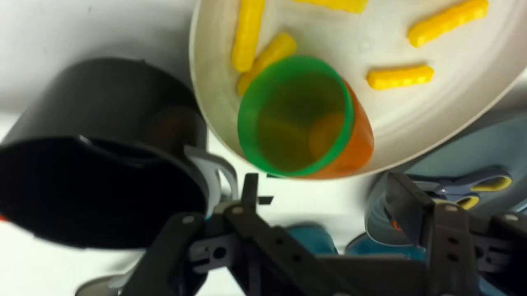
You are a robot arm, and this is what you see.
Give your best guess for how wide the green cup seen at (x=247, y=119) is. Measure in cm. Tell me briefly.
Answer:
The green cup seen at (x=247, y=119) is approximately 7.4cm in width.
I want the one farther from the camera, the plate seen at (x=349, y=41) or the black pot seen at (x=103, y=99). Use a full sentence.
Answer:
Between the plate seen at (x=349, y=41) and the black pot seen at (x=103, y=99), the more distant from the lens is the plate.
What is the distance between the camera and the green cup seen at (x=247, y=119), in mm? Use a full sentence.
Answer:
The green cup seen at (x=247, y=119) appears at a camera distance of 194mm.
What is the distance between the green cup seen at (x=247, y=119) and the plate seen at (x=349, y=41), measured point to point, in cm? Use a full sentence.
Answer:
The actual distance between the green cup seen at (x=247, y=119) and the plate seen at (x=349, y=41) is close to 9.7cm.
